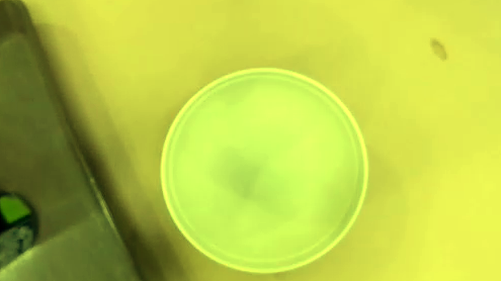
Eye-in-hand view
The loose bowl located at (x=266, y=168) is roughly 111 mm across.
